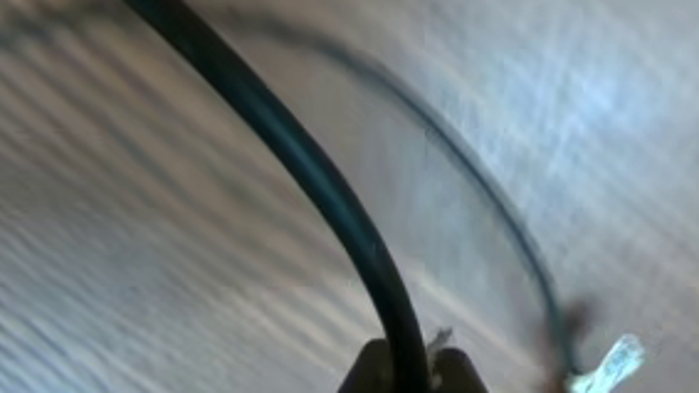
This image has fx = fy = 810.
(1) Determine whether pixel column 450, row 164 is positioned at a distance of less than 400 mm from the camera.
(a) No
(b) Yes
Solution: (b) Yes
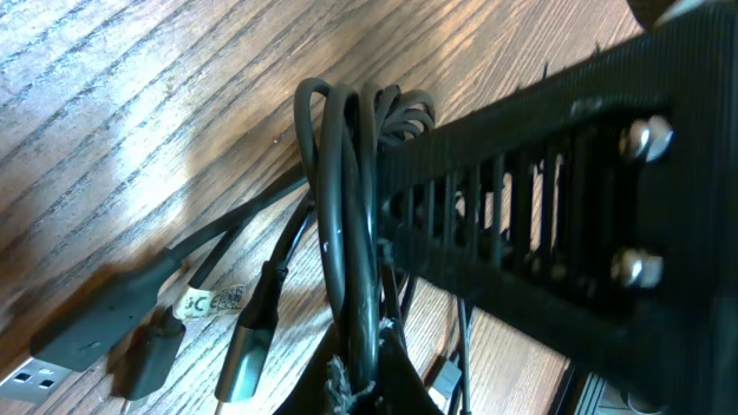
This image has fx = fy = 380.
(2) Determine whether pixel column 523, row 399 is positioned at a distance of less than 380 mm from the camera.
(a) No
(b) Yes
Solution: (b) Yes
